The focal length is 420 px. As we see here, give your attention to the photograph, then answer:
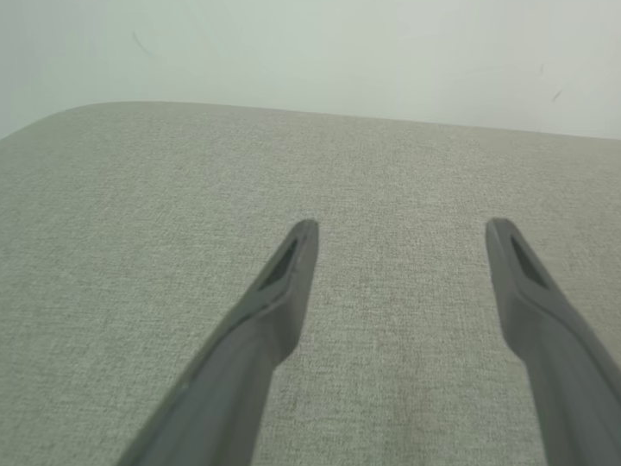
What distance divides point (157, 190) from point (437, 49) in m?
0.426

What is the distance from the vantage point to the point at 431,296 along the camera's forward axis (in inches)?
8.67

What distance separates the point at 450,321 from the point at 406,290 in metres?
0.030

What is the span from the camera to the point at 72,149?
383mm

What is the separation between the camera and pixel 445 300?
218 mm

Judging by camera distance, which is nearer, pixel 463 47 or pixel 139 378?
pixel 139 378

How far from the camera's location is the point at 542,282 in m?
0.077

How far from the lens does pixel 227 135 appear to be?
396 mm

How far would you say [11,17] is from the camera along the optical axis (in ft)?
2.034

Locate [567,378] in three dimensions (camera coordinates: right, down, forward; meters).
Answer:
(0.041, 0.024, 0.060)

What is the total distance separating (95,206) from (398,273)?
20.6 centimetres

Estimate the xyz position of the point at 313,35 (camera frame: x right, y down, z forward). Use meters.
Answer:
(0.004, -0.269, 0.566)

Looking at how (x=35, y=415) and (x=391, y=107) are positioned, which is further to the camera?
(x=391, y=107)

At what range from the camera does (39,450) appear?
18.2cm

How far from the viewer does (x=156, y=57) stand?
2.037ft

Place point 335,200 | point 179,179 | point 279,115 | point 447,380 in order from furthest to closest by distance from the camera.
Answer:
point 279,115 > point 179,179 > point 335,200 > point 447,380

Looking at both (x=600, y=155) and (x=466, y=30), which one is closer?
(x=600, y=155)

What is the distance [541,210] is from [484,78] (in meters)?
0.356

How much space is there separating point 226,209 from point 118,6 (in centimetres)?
45.7

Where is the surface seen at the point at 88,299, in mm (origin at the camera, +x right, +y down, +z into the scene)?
(-112, 34, 237)

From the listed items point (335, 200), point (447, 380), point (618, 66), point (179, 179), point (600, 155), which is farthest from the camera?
point (618, 66)

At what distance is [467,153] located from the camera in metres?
0.358

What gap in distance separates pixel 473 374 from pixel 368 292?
0.069m
